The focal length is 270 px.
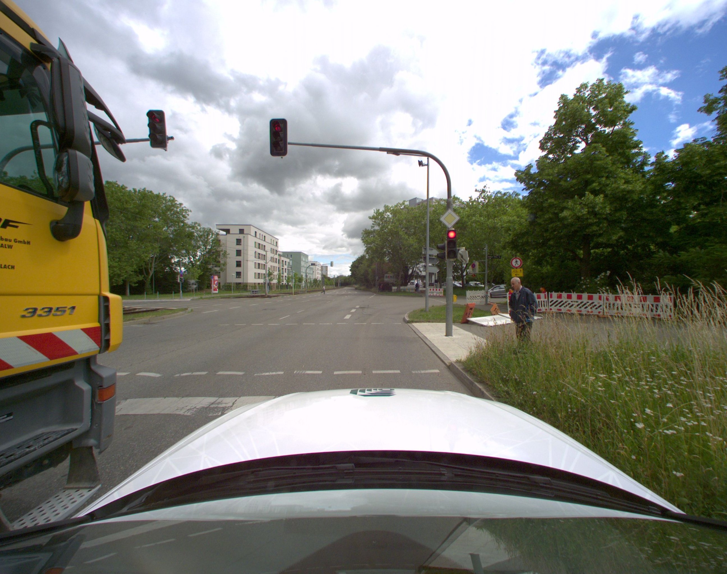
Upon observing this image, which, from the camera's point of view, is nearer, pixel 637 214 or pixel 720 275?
pixel 720 275

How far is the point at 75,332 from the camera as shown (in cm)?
152

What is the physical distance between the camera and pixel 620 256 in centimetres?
1496

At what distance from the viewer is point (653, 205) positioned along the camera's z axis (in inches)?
488

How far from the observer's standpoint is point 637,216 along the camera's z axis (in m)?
12.3

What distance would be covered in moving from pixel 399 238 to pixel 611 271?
97.5 feet

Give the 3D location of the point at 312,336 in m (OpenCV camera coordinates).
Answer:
(-1.75, 1.55, 8.40)

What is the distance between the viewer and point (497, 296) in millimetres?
34865

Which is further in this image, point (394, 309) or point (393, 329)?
point (394, 309)

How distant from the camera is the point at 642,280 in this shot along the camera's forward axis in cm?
1233

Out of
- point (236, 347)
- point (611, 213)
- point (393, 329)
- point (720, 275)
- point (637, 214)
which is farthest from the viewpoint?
point (611, 213)

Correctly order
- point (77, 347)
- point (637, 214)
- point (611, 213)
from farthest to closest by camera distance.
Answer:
1. point (611, 213)
2. point (637, 214)
3. point (77, 347)

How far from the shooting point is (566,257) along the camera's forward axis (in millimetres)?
16438

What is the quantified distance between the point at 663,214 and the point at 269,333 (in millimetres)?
17998

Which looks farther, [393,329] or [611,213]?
[611,213]

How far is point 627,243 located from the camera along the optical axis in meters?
14.8

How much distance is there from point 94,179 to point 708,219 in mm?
16881

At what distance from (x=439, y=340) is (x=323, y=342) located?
310 centimetres

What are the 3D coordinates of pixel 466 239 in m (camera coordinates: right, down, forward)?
(12.18, -5.62, 33.73)

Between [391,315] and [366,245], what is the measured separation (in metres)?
33.3

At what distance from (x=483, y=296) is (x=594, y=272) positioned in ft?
22.5

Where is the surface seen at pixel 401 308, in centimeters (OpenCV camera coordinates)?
(214, 147, 1783)

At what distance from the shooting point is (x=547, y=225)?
14.6 meters
